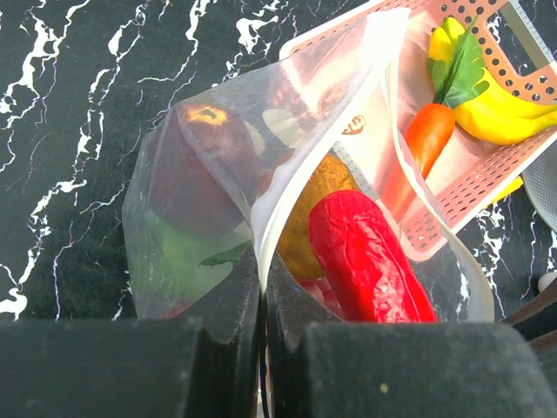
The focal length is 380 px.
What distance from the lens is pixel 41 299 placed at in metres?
0.282

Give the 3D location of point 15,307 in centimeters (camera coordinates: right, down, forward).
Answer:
(-19.9, 7.5, 27.5)

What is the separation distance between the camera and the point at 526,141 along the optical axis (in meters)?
0.415

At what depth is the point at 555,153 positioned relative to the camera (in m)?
0.443

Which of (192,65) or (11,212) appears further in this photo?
(192,65)

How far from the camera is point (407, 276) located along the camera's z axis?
0.426ft

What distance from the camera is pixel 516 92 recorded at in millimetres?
433

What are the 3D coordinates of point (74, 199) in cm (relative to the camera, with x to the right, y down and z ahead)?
(-16.7, -0.8, 30.2)

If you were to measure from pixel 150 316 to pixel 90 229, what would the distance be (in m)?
0.087

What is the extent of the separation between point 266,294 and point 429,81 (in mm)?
435

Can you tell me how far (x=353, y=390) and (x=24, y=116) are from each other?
0.357 metres

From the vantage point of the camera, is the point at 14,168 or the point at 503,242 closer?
the point at 14,168

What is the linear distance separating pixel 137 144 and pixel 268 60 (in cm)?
15.9

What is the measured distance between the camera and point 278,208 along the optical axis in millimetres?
108

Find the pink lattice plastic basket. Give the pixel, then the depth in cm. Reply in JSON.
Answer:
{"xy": [475, 182], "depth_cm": 39.8}

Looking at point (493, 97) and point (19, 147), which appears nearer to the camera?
point (19, 147)

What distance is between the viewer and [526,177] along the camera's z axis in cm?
47.5

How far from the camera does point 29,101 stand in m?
0.303
